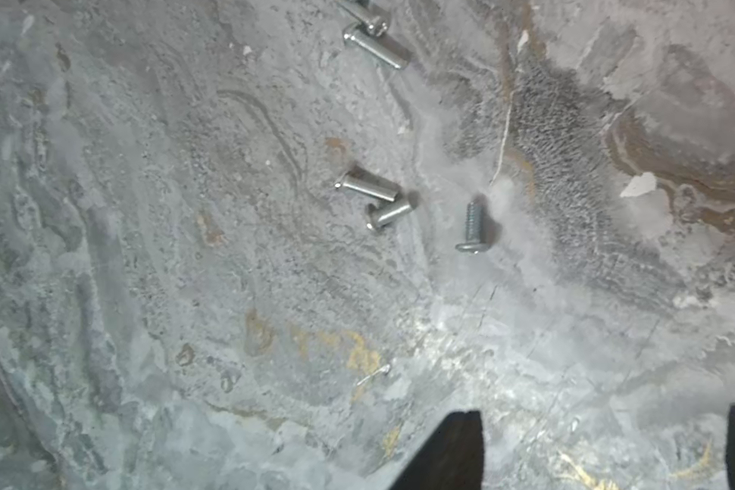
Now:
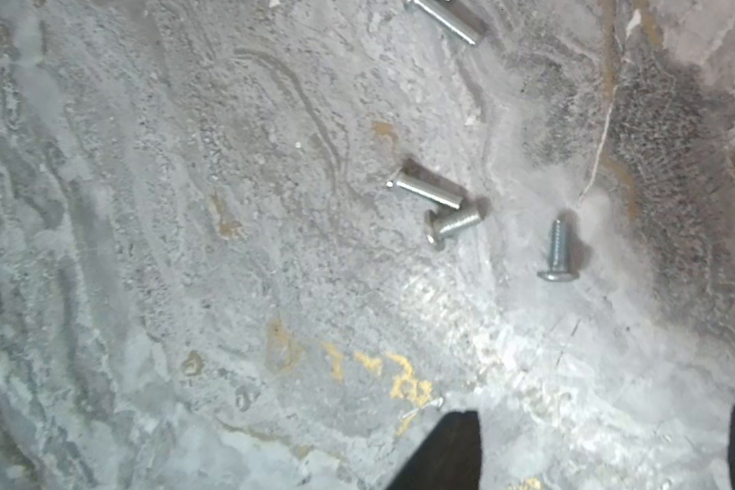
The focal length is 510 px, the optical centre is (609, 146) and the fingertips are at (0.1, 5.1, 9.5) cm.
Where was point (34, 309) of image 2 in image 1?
[57, 320]
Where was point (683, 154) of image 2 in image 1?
[568, 141]
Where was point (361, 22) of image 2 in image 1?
[314, 59]
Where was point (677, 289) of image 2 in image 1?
[571, 252]
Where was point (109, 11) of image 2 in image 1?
[119, 69]
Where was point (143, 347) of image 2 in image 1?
[145, 345]
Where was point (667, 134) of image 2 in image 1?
[554, 126]
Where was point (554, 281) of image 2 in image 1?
[473, 255]
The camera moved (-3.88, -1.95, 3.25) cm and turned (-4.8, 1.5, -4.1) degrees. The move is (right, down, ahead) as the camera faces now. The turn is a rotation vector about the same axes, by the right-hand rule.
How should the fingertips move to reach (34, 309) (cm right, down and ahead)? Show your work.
Same point in image 1: (57, 320)
Lens distortion: small
With the camera's turn undone = (57, 320) rotated by (4.8, -1.5, 4.1) degrees = (30, 238)
Shift in y = 238 - 309 = -71 px
Pixels from centre = 238 - 146 = 92 px
Depth = (focal length * move down - pixels from centre * move ahead) / shift = (510 * (-1.95) - 92 * 3.25) / (-71) = (-994.5 - 299) / (-71) = -1293.5 / (-71) = 18.2 cm
Right of the camera ~ -20.6 cm
Down from the camera ~ 5.5 cm
Offset = (right, down, depth) - fingertips = (-20.6, 5.5, 18.2) - (0.1, 5.1, 9.5) = (-20.7, 0.4, 8.7) cm
Between the fingers? no
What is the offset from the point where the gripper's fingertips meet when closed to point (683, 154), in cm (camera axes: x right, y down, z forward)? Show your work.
Same point in image 1: (568, 141)
Lens distortion: small
With the camera's turn undone = (568, 141) rotated by (4.8, -1.5, 4.1) degrees = (556, 95)
Shift in x = 556 - 683 = -127 px
Pixels from centre = 556 - 609 = -53 px
Depth = (focal length * move right - pixels from centre * move ahead) / shift = (510 * (-3.88) - (-53) * 3.25) / (-127) = (-1978.8 - (-172.25)) / (-127) = -1806.55 / (-127) = 14.2 cm
Right of the camera = (x - centre x) * depth / focal length = (683 - 609) * 14.2 / 510 = 2.1 cm
Down from the camera = (y - centre y) * depth / focal length = (154 - 146) * 14.2 / 510 = 0.2 cm
Offset = (right, down, depth) - fingertips = (2.1, 0.2, 14.2) - (0.1, 5.1, 9.5) = (2.0, -4.9, 4.7) cm
Between the fingers? no
